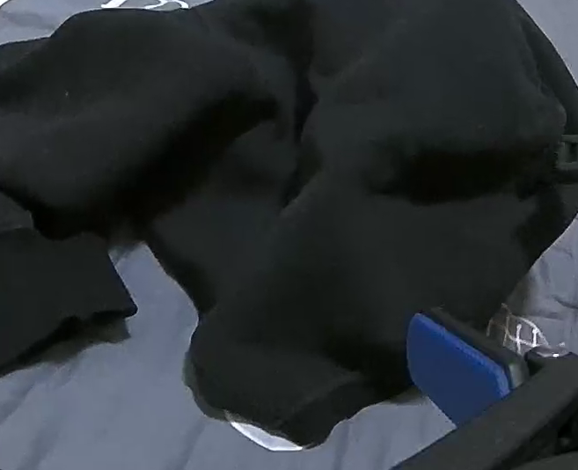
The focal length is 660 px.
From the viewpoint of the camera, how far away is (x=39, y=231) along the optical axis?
1.123 feet

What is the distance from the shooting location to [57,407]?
0.308 metres

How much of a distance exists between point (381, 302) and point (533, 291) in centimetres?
19.8

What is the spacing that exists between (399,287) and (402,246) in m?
0.022

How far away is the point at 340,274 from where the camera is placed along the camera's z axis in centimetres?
33.6

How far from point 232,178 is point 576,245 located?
0.332m

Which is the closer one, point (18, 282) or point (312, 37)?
point (18, 282)

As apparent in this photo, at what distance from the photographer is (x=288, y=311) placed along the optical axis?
333 mm

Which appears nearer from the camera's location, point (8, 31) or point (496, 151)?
point (496, 151)

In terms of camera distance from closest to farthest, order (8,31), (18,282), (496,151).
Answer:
(18,282) → (496,151) → (8,31)

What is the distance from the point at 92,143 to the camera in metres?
0.347

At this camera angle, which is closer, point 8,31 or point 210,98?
point 210,98

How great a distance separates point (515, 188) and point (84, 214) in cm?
25.4

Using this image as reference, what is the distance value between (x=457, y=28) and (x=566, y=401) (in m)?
0.321

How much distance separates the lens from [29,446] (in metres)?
0.288

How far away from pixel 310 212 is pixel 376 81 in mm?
86

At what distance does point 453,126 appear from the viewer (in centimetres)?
35.5

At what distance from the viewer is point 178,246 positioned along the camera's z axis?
389 millimetres

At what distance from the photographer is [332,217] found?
1.085 ft

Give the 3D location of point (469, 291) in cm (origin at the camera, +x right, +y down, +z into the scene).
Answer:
(10.2, 3.3, 36.3)

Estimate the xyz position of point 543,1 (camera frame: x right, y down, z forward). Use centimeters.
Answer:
(46.6, -39.8, 106.2)

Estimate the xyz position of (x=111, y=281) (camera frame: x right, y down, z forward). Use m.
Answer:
(-0.096, 0.026, 0.351)

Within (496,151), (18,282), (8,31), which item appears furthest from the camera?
(8,31)
